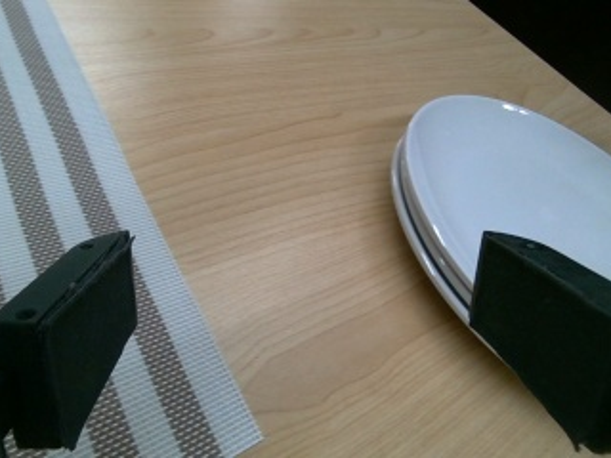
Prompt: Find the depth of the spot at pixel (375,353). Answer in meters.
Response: About 0.175 meters.

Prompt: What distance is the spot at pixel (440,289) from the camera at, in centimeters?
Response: About 18.7 centimeters.

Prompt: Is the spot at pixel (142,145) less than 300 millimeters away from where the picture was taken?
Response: Yes.

